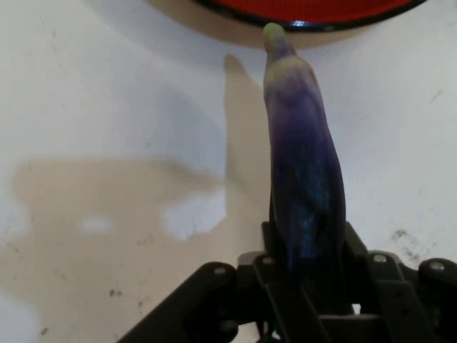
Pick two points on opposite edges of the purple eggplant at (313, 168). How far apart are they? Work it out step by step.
Physical size: about 2.5 cm
Opposite edges: (271, 171), (340, 167)
Size in the image = sqrt((340 - 271)^2 + (171 - 167)^2) = 69 px
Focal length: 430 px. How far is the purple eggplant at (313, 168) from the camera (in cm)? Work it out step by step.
Distance = focal length * physical size / size in the image = 430 * 2.5 / 69 = 15.6 cm
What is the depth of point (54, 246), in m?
0.23
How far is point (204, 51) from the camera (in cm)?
25.2
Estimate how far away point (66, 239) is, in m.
0.23
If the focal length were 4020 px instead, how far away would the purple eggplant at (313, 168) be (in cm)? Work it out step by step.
Distance = focal length * physical size / size in the image = 4020 * 2.5 / 69 = 145.7 cm
